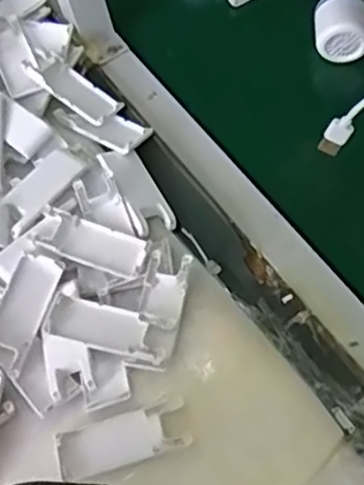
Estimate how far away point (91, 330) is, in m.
0.55
